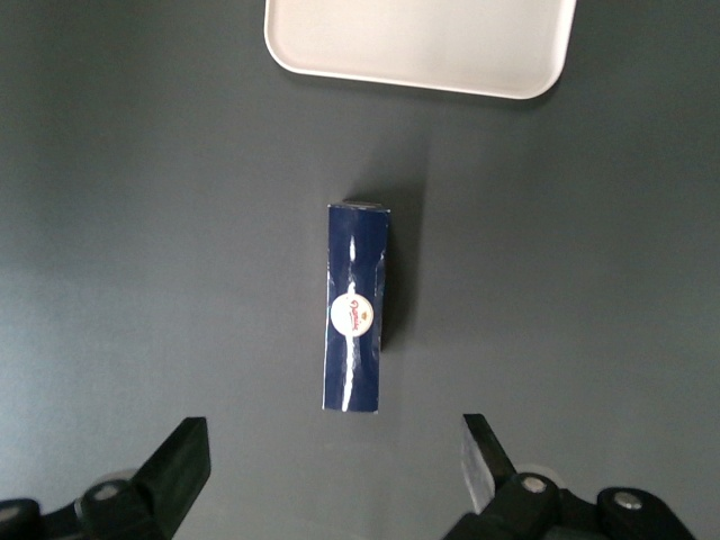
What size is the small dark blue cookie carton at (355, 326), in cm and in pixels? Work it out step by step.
Actual span ≈ 14.6 cm
Edges: (353, 411), (359, 203)
Span in pixels = √((359 - 353)² + (411 - 203)²) = 208 px
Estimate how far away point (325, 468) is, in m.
0.442
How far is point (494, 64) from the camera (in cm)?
35.8
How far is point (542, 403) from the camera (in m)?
0.417
